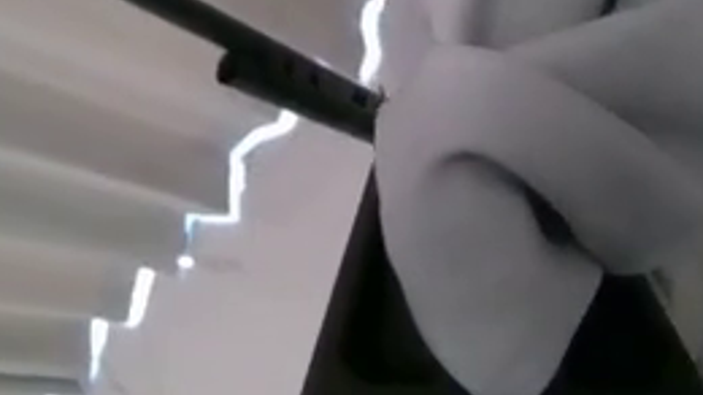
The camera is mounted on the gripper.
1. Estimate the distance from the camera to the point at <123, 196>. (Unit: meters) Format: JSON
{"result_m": 1.6}
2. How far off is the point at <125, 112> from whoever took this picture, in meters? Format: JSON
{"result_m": 1.5}
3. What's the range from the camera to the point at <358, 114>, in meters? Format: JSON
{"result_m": 0.6}
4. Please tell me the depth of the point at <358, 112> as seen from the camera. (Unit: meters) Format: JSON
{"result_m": 0.6}
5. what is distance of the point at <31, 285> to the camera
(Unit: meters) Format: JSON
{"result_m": 1.6}
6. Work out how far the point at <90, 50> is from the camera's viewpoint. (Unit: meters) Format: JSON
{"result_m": 1.4}
